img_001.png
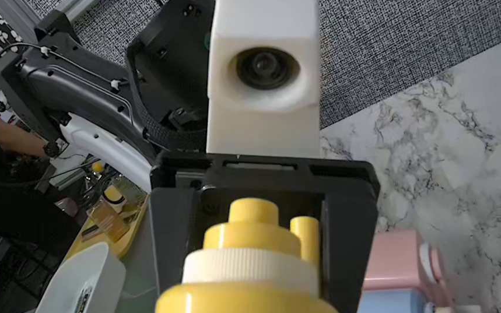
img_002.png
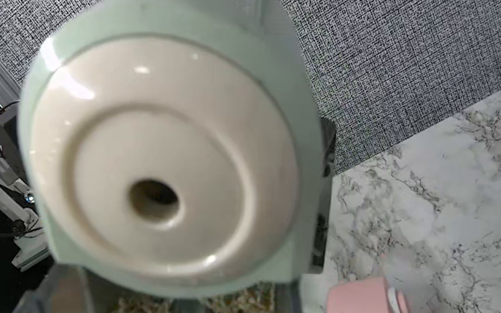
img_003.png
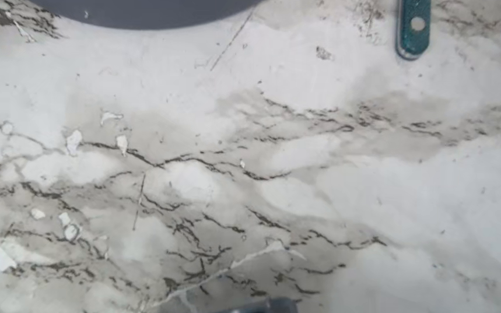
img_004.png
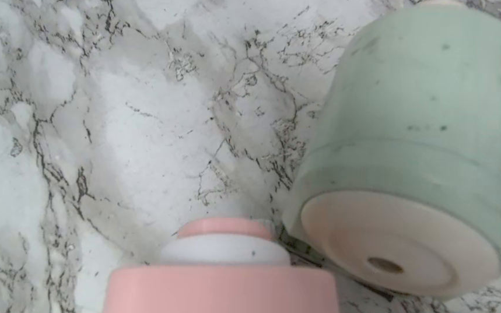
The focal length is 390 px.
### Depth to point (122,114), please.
The depth is 194 mm.

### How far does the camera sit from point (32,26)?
Around 219 mm.

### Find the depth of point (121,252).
Maybe 161 mm.

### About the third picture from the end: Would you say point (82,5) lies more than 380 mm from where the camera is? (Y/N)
Y

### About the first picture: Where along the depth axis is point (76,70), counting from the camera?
350 mm, roughly.

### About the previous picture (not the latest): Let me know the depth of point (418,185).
155 mm.

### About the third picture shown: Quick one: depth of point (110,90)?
It's roughly 156 mm from the lens.

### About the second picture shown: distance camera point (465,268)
About 465 mm.

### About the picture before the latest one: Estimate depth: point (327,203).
It's about 150 mm away.

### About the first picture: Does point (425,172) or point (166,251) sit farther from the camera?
Point (425,172) lies farther out.

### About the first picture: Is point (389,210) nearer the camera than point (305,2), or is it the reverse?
Should be point (305,2).

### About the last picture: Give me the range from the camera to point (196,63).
Point (196,63) sits about 212 mm away.

